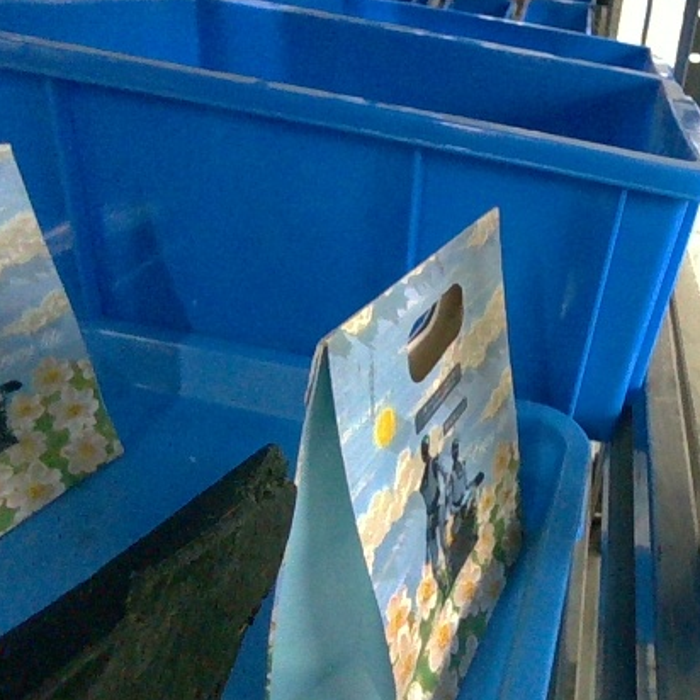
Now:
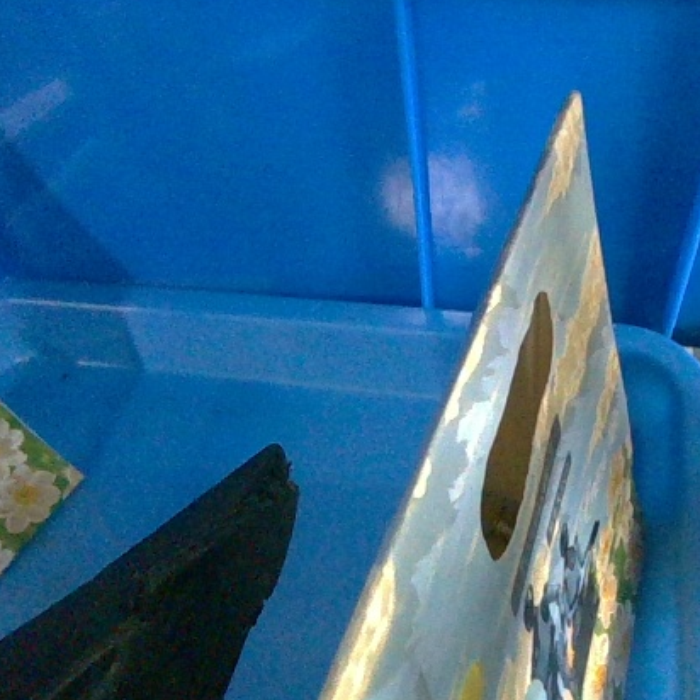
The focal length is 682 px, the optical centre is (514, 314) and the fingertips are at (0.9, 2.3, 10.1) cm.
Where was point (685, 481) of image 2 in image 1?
[554, 497]
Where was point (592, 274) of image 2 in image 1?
[495, 307]
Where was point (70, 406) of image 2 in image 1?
[120, 410]
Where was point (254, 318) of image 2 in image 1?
[275, 364]
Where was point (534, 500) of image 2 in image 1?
[436, 387]
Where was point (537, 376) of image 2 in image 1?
[450, 327]
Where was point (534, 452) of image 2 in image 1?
[441, 359]
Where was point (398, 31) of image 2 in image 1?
[413, 185]
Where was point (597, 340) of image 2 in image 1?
[495, 350]
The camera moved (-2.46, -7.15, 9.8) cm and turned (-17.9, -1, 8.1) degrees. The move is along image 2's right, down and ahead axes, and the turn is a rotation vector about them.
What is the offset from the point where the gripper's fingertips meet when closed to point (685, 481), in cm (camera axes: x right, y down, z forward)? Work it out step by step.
Same point in image 1: (554, 497)
Lens distortion: small
Corrected for the turn = (554, 497) rotated by (17.9, 1, -8.1) degrees = (574, 272)
Parallax in y = 272 - 481 = -209 px
Pixels from centre = 272 - 314 = -42 px
Depth = (focal length × move down - pixels from centre × move ahead) / parallax = (682 × (-7.15) - (-42) × 9.8) / (-209) = (-4876.3 - (-411.6)) / (-209) = -4464.7 / (-209) = 21.4 cm
Right of the camera = (x - centre x) × depth / focal length = (685 - 514) × 21.4 / 682 = 5.4 cm
Down from the camera = (y - centre y) × depth / focal length = (481 - 314) × 21.4 / 682 = 5.2 cm
Offset = (right, down, depth) - fingertips = (5.4, 5.2, 21.4) - (0.9, 2.3, 10.1) = (4.5, 2.9, 11.3) cm
Is that point where the fingertips would close? no
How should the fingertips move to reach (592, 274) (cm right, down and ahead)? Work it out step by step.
Same point in image 1: (495, 307)
Lens distortion: small
Corrected for the turn = (495, 307) rotated by (17.9, 1, -8.1) degrees = (490, 89)
Parallax in y = 89 - 274 = -185 px
Pixels from centre = 89 - 314 = -225 px
Depth = (focal length × move down - pixels from centre × move ahead) / parallax = (682 × (-7.15) - (-225) × 9.8) / (-185) = (-4876.3 - (-2205)) / (-185) = -2671.3 / (-185) = 14.4 cm
Right of the camera = (x - centre x) × depth / focal length = (592 - 514) × 14.4 / 682 = 1.6 cm
Down from the camera = (y - centre y) × depth / focal length = (274 - 314) × 14.4 / 682 = -0.8 cm
Offset = (right, down, depth) - fingertips = (1.6, -0.8, 14.4) - (0.9, 2.3, 10.1) = (0.7, -3.1, 4.3) cm
Is that point where the fingertips would close? no
